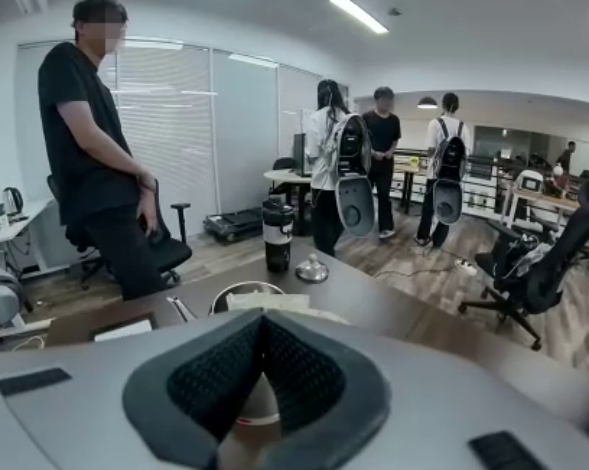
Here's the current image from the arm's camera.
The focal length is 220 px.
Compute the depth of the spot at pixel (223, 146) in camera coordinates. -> 2565 millimetres
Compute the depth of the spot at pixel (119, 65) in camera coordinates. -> 1415 millimetres
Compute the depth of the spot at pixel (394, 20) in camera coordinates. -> 2783 millimetres
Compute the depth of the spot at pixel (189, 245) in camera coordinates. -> 2400 millimetres
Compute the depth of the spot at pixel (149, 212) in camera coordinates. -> 771 millimetres
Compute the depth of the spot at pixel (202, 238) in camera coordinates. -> 2578 millimetres
